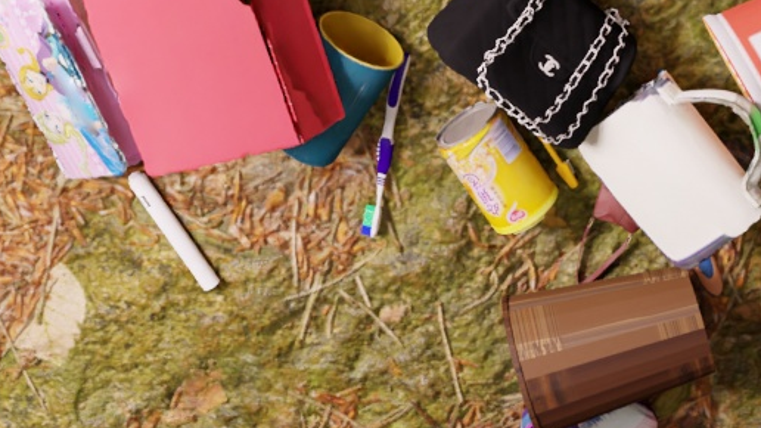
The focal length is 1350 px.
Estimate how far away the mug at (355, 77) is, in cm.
116.3
